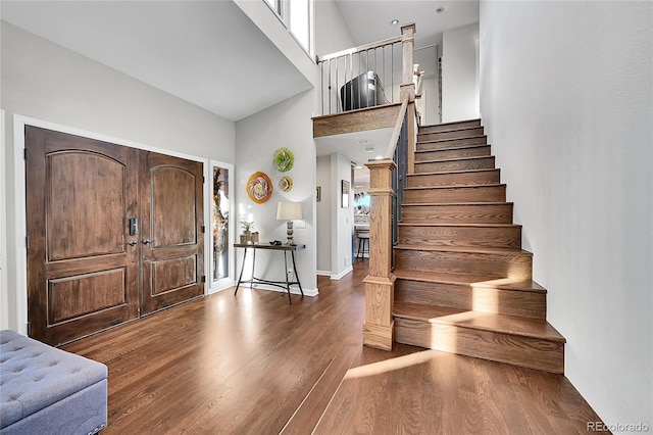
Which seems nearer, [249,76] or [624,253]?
[624,253]

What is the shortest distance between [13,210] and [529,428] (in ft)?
12.0

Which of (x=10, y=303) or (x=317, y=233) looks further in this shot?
(x=317, y=233)

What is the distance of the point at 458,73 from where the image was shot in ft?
20.2

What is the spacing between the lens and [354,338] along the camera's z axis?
2467 mm

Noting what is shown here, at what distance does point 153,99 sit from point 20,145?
139 centimetres

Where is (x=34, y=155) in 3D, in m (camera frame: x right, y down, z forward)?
(-2.47, -0.52, 2.36)

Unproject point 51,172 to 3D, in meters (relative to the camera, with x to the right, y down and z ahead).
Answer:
(-2.44, -0.40, 2.48)

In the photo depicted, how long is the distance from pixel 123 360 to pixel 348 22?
6.79 m

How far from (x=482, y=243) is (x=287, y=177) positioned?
274 centimetres

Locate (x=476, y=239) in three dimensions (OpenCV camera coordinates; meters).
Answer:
(1.31, 0.19, 2.43)

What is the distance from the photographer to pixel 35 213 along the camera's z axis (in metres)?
2.36

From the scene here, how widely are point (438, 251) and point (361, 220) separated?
5858 millimetres

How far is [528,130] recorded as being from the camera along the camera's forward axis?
2203 millimetres

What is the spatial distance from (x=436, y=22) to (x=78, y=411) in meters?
7.67

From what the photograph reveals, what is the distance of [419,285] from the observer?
6.97 ft

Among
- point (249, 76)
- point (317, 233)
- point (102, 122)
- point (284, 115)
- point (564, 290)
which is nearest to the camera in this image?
point (564, 290)

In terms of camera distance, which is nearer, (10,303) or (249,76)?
(10,303)

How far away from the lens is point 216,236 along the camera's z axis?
4.30m

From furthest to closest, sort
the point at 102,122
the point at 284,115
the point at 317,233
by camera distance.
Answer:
the point at 317,233
the point at 284,115
the point at 102,122

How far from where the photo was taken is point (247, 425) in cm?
152

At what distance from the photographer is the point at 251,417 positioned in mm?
1579

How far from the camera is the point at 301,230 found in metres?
4.15
